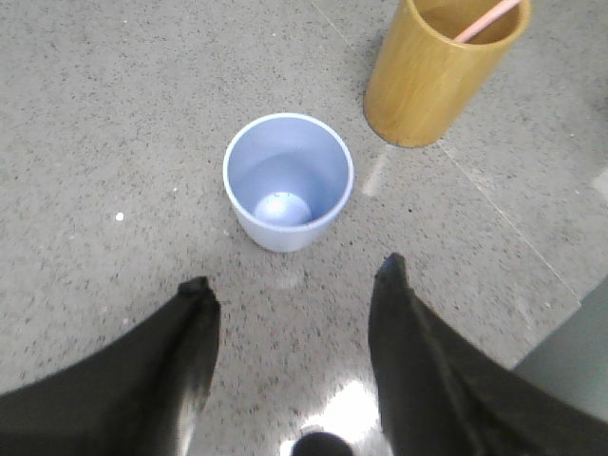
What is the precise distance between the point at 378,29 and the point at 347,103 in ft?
0.286

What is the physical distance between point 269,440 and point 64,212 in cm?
23.1

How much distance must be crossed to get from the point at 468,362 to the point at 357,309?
283 millimetres

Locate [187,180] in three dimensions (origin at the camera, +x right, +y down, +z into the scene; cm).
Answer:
(-9.6, -2.1, 38.4)

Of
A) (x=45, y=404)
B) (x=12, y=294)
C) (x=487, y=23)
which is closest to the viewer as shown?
(x=45, y=404)

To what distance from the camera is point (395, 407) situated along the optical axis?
0.333 ft

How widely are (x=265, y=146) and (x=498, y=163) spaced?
0.219 m

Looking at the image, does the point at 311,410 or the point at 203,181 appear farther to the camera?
the point at 203,181

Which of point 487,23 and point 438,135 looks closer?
point 487,23

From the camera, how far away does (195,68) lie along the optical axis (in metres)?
0.419

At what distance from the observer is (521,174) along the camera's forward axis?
16.07 inches

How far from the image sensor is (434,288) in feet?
1.209

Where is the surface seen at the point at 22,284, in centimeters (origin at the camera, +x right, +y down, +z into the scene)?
(-20.9, 5.7, 34.7)

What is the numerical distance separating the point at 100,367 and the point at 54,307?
1.019 ft

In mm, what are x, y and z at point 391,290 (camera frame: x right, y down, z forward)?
(21, 20, 113)

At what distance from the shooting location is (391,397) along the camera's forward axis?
10.4 centimetres

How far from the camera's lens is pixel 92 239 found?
0.362m

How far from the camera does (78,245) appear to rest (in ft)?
1.180

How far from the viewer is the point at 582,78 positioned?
0.447 meters

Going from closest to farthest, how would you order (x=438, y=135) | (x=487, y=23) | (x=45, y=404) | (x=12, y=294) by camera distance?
(x=45, y=404) → (x=487, y=23) → (x=12, y=294) → (x=438, y=135)

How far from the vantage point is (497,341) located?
0.359 metres

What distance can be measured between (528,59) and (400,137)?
0.167m

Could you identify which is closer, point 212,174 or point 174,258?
point 174,258
